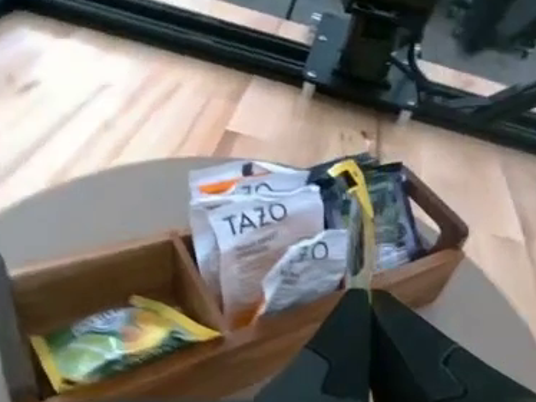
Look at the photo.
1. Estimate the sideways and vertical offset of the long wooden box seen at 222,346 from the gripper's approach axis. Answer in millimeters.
The sideways and vertical offset from the gripper's axis to the long wooden box seen at 222,346 is 57mm to the left and 63mm down.
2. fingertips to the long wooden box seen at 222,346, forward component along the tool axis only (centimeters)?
The forward distance from the fingertips along the tool axis to the long wooden box seen at 222,346 is 8.1cm.
